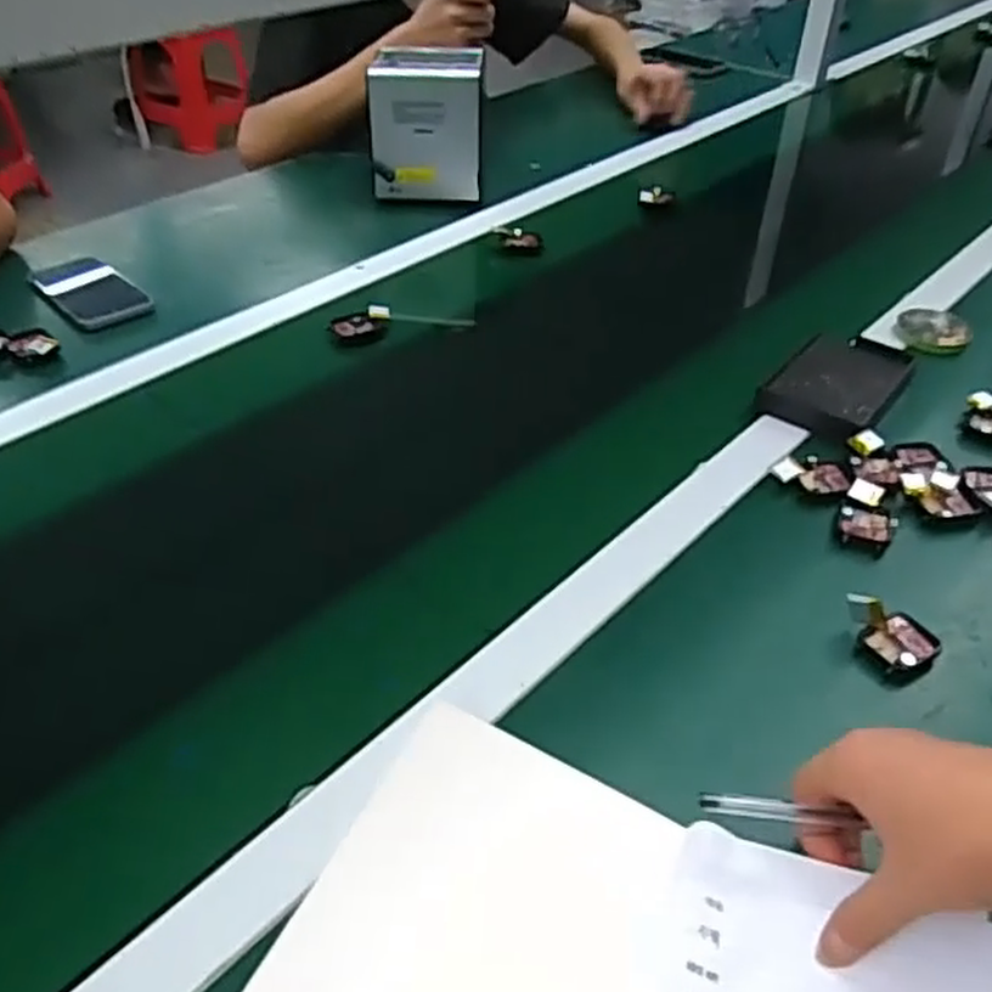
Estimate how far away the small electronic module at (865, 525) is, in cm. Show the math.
Edge pixels: (834, 522), (894, 533)
Physical size ≈ 4.3 cm
Apparent size = √((894 − 834)² + (533 − 522)²) = 61 px
Focal length ≈ 920 px
Distance from the camera = focal length × physical size ÷ apparent size = 920 × 4.3 ÷ 61 = 64.9 cm
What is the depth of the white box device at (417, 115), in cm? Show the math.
Edge pixels: (424, 48), (424, 202)
Physical size ≈ 17.7 cm
Apparent size = 202 − 48 = 154 px
Distance from the camera = focal length × physical size ÷ apparent size = 920 × 17.7 ÷ 154 = 105.7 cm
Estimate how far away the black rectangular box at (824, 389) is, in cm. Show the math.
Edge pixels: (755, 409), (912, 358)
Physical size ≈ 14.0 cm
Apparent size = √((912 − 755)² + (409 − 358)²) = 165 px
Distance from the camera = focal length × physical size ÷ apparent size = 920 × 14.0 ÷ 165 = 78.1 cm
